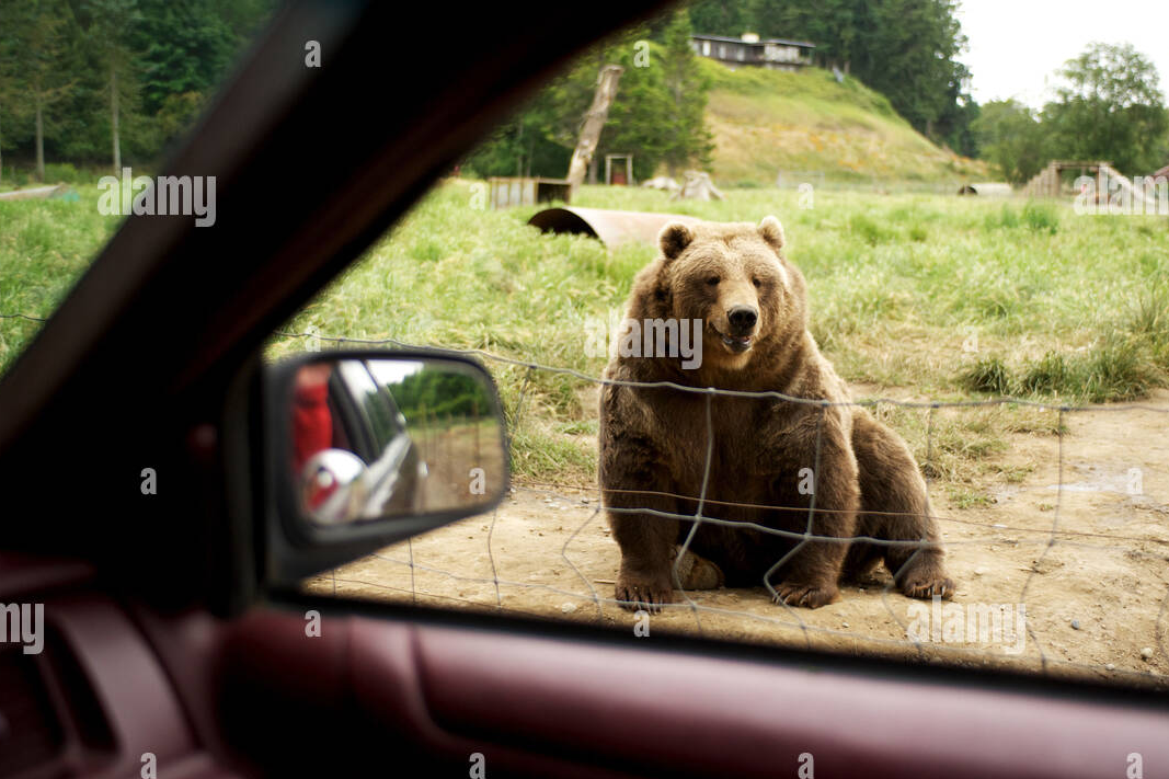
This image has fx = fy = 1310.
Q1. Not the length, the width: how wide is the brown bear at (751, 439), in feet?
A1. 2.9

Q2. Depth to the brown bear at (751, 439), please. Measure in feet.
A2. 14.4

